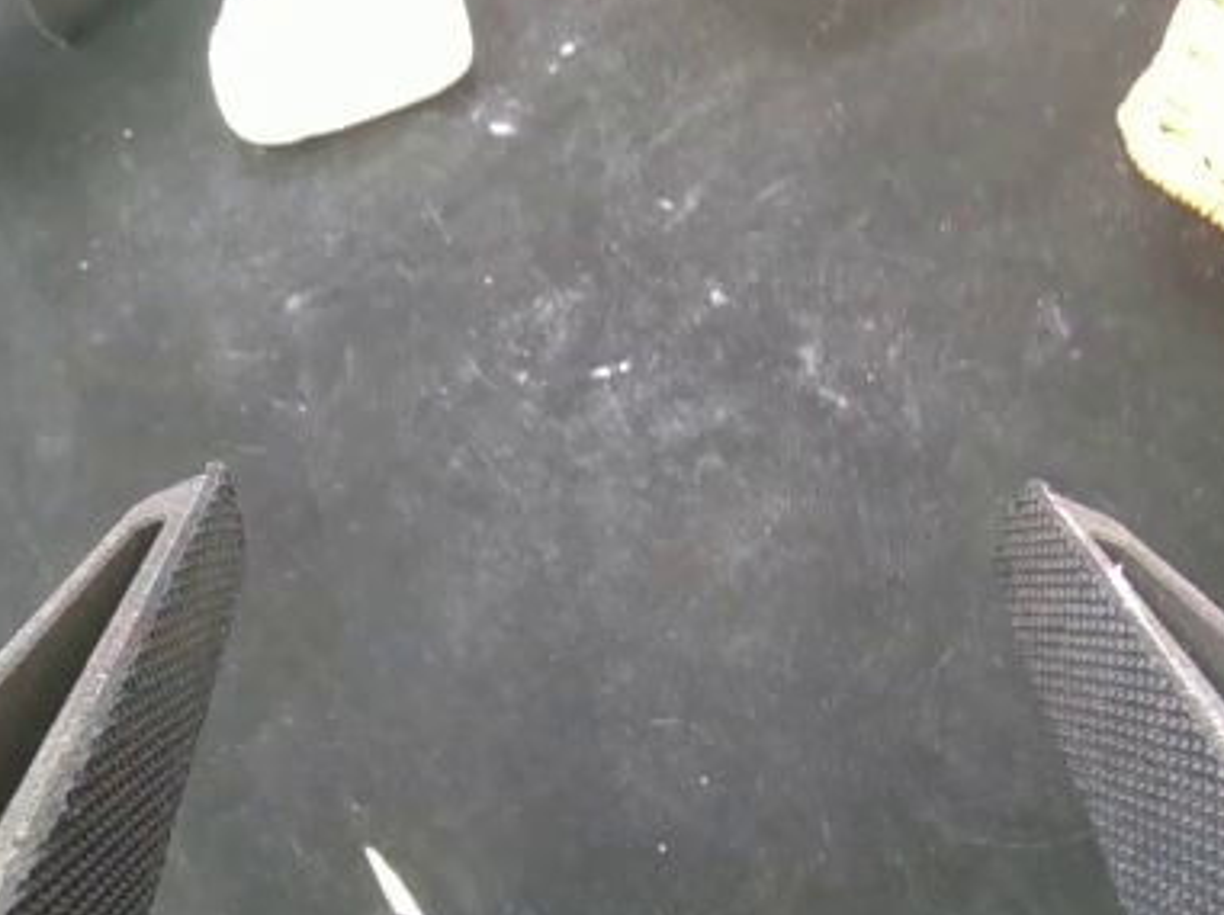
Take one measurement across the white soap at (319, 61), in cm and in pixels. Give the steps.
Actual size ≈ 9.0 cm
Edges: (210, 61), (470, 61)
Apparent size = 470 - 210 = 260 px
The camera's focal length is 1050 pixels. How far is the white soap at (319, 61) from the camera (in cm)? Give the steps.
Depth = focal length * actual size / apparent size = 1050 * 9.0 / 260 = 36.3 cm
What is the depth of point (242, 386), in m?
0.324
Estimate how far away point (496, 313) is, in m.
0.312
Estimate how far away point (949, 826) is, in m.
0.235
